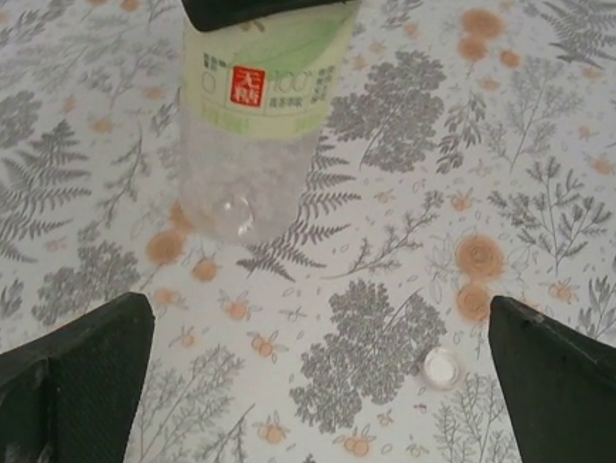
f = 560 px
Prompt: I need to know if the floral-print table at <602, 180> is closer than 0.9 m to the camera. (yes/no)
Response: yes

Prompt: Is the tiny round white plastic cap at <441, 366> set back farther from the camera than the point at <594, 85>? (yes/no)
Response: no

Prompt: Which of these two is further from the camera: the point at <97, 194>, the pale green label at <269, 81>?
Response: the point at <97, 194>

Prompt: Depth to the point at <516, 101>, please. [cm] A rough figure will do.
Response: 53 cm

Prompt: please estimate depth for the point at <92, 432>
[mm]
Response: 108 mm

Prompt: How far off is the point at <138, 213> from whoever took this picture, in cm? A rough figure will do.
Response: 47 cm

